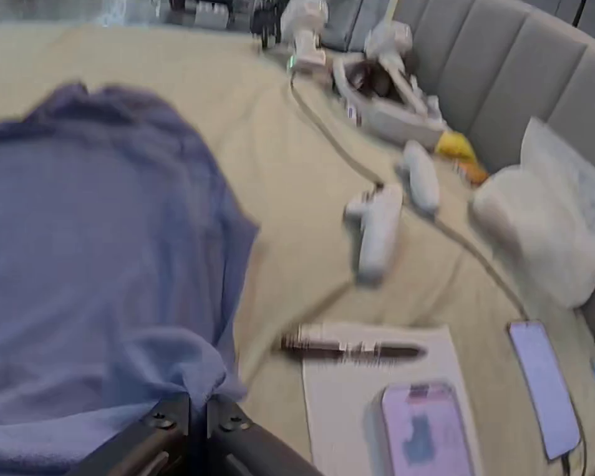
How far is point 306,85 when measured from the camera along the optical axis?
705 mm

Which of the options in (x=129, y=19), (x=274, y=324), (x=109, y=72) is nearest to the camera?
(x=274, y=324)

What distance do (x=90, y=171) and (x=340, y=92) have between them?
1.795ft

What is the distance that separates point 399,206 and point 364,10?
127.82 inches

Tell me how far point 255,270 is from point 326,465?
0.166m

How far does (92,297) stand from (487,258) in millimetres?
472

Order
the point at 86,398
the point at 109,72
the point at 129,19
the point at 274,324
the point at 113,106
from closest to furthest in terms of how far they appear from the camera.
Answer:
the point at 86,398 < the point at 274,324 < the point at 113,106 < the point at 109,72 < the point at 129,19

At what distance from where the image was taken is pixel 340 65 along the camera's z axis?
2.261ft

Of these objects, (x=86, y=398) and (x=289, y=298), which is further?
(x=289, y=298)

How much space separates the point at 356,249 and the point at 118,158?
27.4 centimetres

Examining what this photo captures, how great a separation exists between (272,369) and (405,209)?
305 millimetres

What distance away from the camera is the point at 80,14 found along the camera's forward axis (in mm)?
2585

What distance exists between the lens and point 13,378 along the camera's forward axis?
15.7 centimetres

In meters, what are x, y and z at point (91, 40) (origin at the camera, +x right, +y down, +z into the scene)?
(-0.432, -0.455, 0.619)

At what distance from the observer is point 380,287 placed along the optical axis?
0.342 m

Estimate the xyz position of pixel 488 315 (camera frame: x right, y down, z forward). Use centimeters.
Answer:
(22.1, 8.4, 36.9)

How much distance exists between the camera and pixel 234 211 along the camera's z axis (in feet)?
1.071

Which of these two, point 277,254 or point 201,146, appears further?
point 201,146

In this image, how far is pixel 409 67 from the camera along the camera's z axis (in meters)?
0.868

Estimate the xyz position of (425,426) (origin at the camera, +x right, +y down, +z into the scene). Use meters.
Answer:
(0.104, 0.137, 0.236)

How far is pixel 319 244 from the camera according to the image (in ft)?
1.160

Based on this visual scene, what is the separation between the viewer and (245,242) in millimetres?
303

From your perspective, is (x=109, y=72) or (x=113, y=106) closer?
(x=113, y=106)
